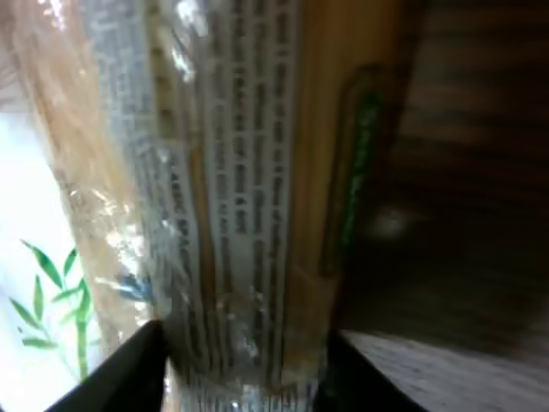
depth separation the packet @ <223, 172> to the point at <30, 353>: 6.7cm.
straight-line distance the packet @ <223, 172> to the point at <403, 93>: 3.7cm.
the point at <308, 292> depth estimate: 7.1cm.
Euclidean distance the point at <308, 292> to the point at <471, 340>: 4.3cm.
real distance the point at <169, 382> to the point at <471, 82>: 9.0cm.
